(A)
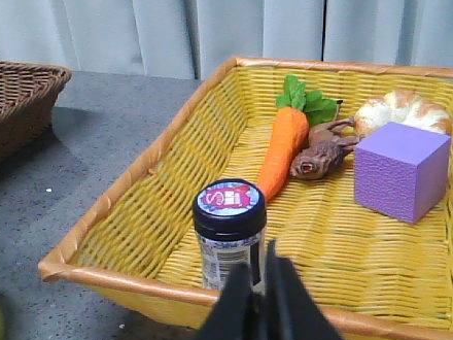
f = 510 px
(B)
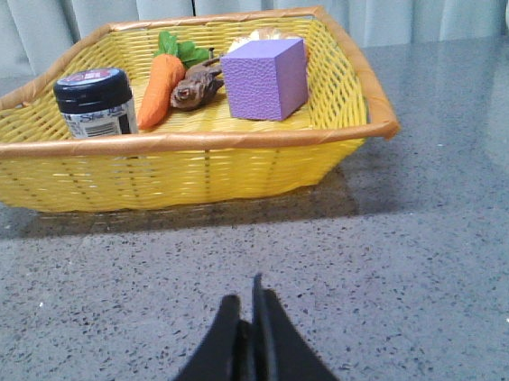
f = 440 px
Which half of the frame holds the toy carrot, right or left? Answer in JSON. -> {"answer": "left"}
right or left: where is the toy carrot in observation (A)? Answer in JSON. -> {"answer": "right"}
